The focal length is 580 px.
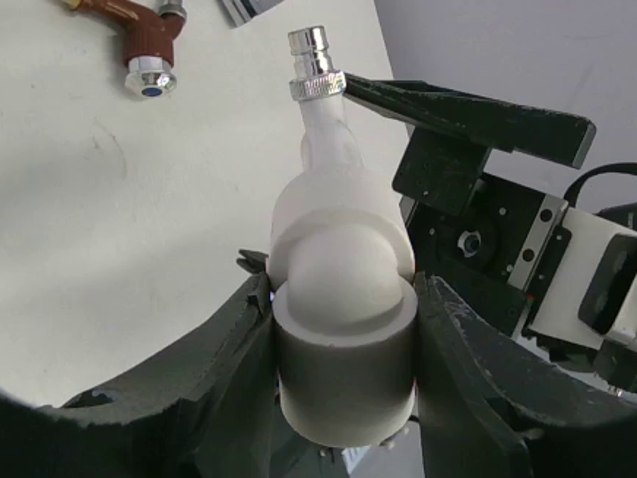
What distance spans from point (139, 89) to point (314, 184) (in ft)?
1.114

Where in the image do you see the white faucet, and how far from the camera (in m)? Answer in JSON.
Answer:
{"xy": [323, 145], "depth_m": 0.146}

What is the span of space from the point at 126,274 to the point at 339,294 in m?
0.342

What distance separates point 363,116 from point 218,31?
25.1 centimetres

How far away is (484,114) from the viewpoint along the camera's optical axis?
0.252 m

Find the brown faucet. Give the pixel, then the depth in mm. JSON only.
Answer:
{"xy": [135, 29], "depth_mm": 431}

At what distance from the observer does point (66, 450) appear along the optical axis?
0.043 m

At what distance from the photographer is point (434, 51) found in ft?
2.678

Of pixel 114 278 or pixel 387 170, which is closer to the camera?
pixel 114 278

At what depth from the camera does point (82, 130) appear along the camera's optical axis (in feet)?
1.359

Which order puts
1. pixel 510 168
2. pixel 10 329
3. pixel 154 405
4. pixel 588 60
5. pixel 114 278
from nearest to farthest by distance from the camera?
pixel 154 405 < pixel 10 329 < pixel 114 278 < pixel 588 60 < pixel 510 168

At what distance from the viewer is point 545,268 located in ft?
0.849

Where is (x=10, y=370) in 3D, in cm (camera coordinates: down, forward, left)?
(7.9, 36.0, 18.6)

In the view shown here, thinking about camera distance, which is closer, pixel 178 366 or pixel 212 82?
pixel 178 366

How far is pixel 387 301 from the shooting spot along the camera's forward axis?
124 millimetres

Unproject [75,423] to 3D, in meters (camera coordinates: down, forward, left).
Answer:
(0.014, 0.044, 0.018)

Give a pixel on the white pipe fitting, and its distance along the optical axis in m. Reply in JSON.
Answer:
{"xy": [341, 350], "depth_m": 0.120}

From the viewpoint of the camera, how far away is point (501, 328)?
26.0 cm

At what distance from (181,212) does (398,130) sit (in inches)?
16.41

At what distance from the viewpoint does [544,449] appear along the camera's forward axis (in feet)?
0.155
